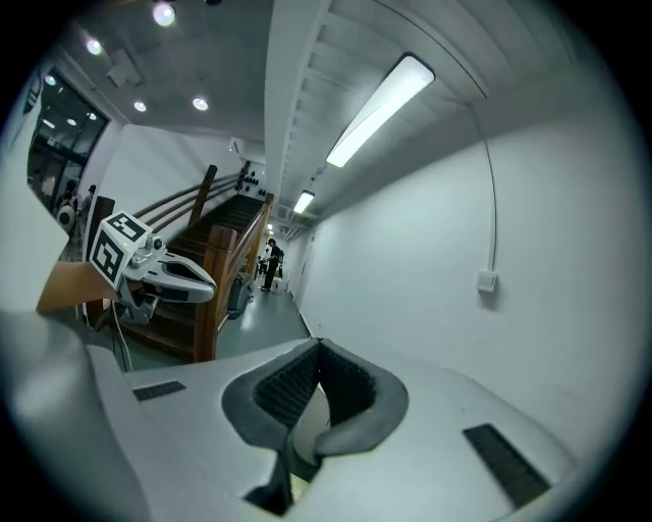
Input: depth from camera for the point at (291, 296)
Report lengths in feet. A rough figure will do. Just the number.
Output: 15
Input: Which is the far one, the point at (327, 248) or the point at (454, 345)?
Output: point at (327, 248)
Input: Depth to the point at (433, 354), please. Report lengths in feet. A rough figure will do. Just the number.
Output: 2
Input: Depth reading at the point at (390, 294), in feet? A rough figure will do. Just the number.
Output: 4
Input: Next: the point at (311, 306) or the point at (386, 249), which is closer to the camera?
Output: point at (386, 249)
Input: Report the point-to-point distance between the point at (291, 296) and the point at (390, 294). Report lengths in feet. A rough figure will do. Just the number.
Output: 12
